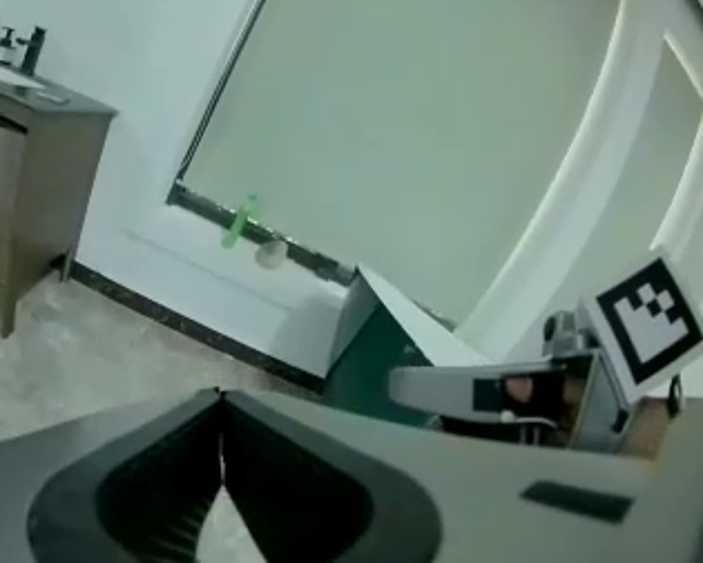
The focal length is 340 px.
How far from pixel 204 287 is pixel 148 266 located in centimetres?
24.9

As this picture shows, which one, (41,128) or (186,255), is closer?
(41,128)

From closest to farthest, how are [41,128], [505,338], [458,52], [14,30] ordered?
[41,128]
[14,30]
[458,52]
[505,338]

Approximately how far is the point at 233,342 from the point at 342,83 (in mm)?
1194

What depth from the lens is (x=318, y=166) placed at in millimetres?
1360

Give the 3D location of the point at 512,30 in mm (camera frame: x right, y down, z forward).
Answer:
(815, -1057, 1327)

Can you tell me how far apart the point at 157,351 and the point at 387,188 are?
3.865 feet

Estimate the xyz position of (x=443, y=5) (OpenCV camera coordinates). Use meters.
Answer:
(0.476, -1.105, 1.205)

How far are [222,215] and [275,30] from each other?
808 mm

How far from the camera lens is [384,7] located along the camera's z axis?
114.9cm

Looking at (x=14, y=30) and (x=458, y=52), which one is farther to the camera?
(x=458, y=52)

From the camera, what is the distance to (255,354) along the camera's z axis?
1.479m

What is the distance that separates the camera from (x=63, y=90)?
712 millimetres

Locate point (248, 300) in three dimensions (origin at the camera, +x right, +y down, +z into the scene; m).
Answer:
(-0.413, 0.086, 1.359)

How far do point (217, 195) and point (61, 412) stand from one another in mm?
1006

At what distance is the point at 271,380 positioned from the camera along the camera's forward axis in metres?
1.505

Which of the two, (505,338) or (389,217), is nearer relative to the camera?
(389,217)

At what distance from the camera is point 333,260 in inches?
61.56

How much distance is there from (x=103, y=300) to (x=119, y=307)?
7.5 centimetres

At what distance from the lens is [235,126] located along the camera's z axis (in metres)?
1.197

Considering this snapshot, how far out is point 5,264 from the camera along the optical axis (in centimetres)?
60.3

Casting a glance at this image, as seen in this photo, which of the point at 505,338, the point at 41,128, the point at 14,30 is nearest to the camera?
the point at 41,128

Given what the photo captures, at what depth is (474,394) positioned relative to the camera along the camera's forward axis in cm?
21.6
